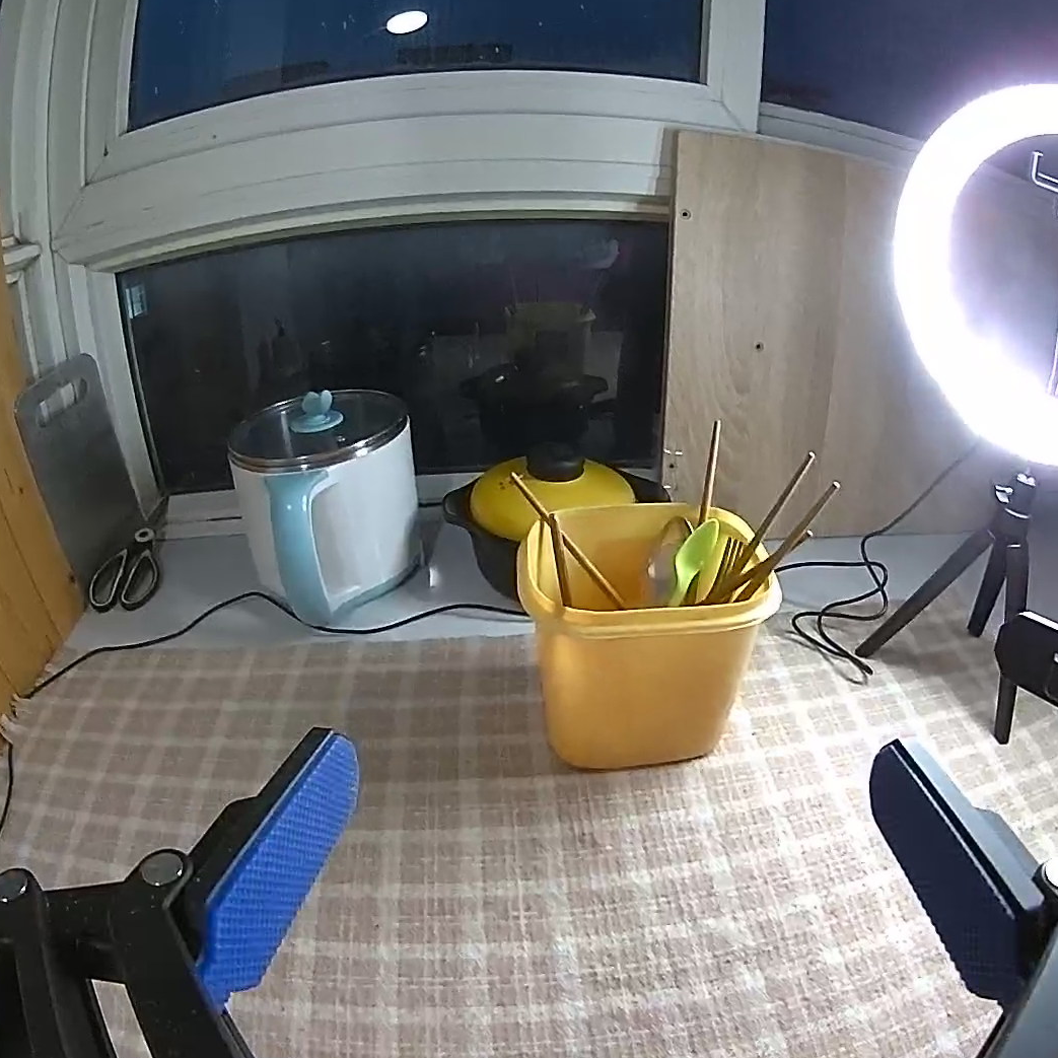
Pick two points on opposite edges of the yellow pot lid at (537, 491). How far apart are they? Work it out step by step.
Physical size ~ 13.1 cm
Edges: (470, 514), (609, 467)
Size in pixels = sqrt((609 - 470)**2 + (514 - 467)**2) = 147 px
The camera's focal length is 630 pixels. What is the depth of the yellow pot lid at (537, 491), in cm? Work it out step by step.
Distance from the camera = focal length * physical size / size in pixels = 630 * 13.1 / 147 = 56.1 cm
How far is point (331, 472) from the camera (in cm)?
45.2
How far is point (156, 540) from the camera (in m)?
0.592
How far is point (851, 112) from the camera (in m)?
0.519
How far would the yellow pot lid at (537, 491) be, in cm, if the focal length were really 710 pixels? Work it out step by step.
Distance from the camera = focal length * physical size / size in pixels = 710 * 13.1 / 147 = 63.3 cm
